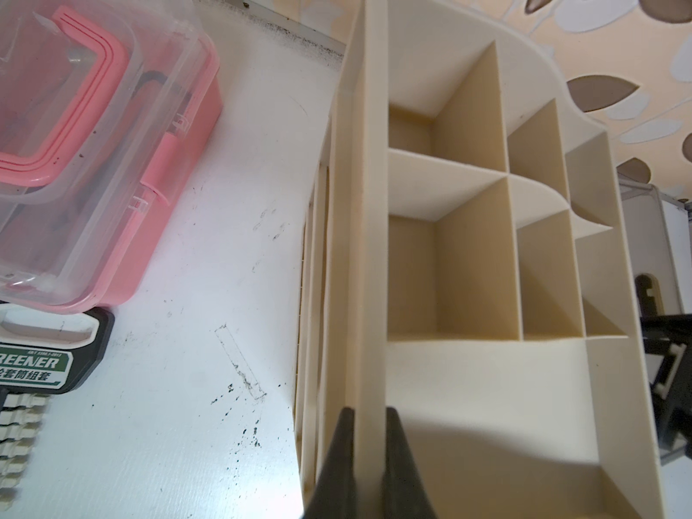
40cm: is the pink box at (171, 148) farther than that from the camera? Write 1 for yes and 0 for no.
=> 0
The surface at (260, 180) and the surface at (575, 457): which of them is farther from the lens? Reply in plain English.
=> Ranking the surface at (260, 180) and the surface at (575, 457) by depth, the farther comes out as the surface at (260, 180).
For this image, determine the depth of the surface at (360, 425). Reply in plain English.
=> From where the picture was taken, the surface at (360, 425) is about 7cm away.
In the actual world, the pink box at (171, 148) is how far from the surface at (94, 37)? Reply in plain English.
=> Going straight from the pink box at (171, 148) to the surface at (94, 37) covers 8cm.
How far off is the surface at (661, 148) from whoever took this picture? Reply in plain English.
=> Relative to the camera, the surface at (661, 148) sits at a depth of 46cm.
